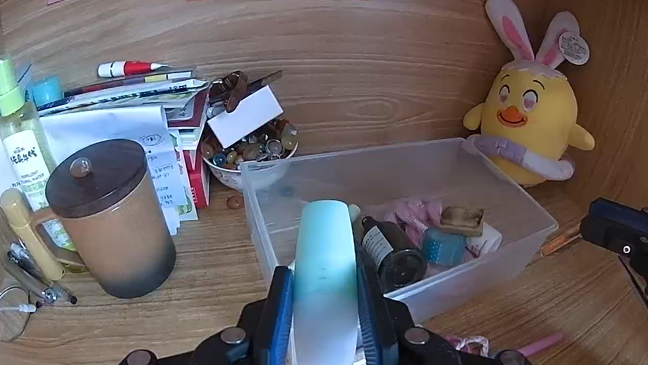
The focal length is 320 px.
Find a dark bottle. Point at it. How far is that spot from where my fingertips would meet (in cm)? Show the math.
Where the fingertips would meet: at (325, 278), depth ≈ 13.1 cm
Dark bottle: at (399, 262), depth ≈ 23.1 cm
Forward = object depth − fingertip depth = 23.1 − 13.1 = 10.0 cm
Right of the fingertips ≈ 5.5 cm
Down from the fingertips ≈ 1.5 cm
Total distance = √(forward² + right² + down²) = √(10.0² + 5.5² + 1.5²) = 11.5 cm
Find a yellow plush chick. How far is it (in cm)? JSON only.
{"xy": [527, 118], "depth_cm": 34.2}
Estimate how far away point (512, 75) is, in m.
0.360
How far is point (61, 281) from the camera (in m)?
0.227
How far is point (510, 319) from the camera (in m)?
0.242
